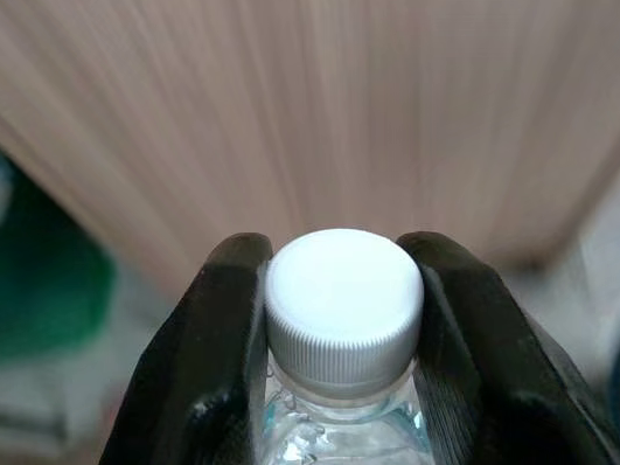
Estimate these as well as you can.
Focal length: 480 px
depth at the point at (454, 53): 36.2 centimeters
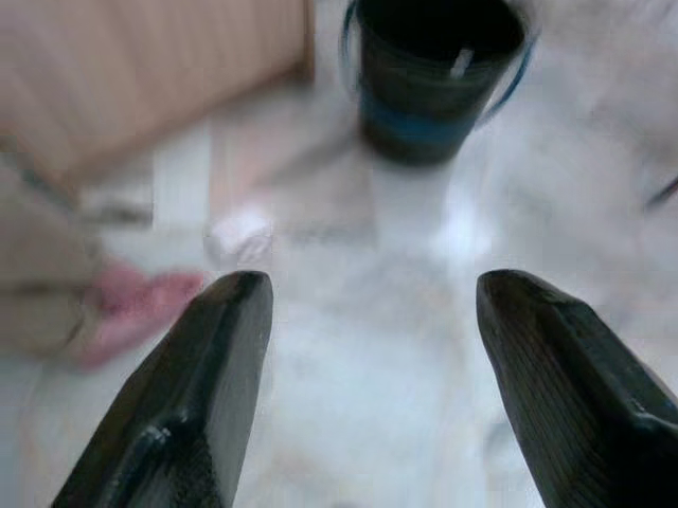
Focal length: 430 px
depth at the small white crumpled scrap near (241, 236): 82.7 centimeters
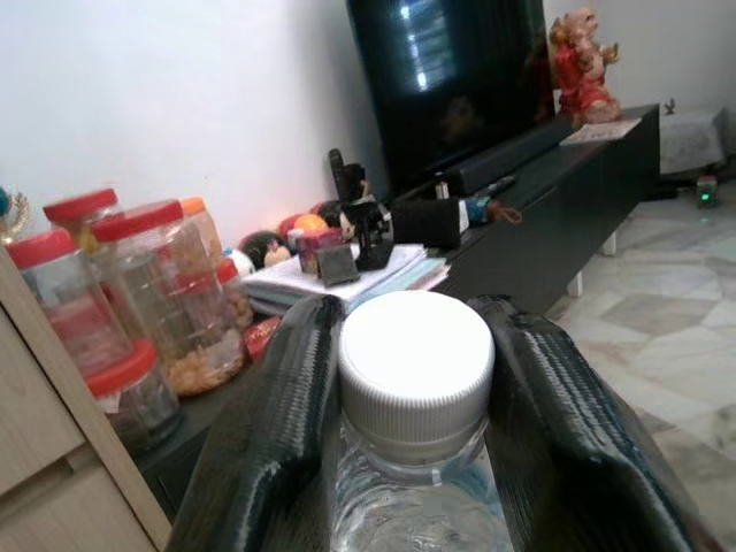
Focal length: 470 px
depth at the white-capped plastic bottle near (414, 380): 7.3 centimeters
